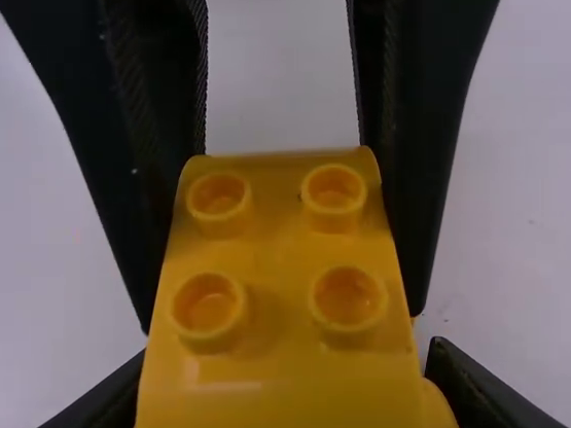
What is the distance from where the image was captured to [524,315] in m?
0.108

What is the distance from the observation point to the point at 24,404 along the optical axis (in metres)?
0.103

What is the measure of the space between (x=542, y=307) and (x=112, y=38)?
0.119m

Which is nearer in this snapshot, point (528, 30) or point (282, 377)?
point (282, 377)

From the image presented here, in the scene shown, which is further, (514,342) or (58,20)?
(514,342)

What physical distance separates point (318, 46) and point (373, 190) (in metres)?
0.152

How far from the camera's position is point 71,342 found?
0.112 metres

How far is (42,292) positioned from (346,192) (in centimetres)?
10.6

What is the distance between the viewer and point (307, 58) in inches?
7.42

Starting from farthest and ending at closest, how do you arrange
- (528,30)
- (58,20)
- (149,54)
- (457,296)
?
(528,30) > (457,296) > (149,54) > (58,20)

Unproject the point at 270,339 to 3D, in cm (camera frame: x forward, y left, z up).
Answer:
(5.0, 0.2, -1.5)

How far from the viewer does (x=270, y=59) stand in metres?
0.190

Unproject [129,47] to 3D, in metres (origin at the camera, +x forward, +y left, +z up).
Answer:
(0.053, 0.020, 0.022)

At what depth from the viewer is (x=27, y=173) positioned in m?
0.154

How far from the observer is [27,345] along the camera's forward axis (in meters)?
0.113

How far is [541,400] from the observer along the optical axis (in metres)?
0.095

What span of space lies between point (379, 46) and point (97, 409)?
8.7 centimetres

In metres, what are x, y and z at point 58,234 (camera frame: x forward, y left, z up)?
(0.135, 0.076, -0.007)

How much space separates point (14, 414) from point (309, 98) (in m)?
0.143

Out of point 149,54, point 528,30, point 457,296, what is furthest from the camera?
point 528,30

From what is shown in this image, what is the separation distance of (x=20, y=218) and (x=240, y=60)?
11.4 centimetres

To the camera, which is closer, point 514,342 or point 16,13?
point 16,13

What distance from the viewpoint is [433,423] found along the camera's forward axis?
65 millimetres
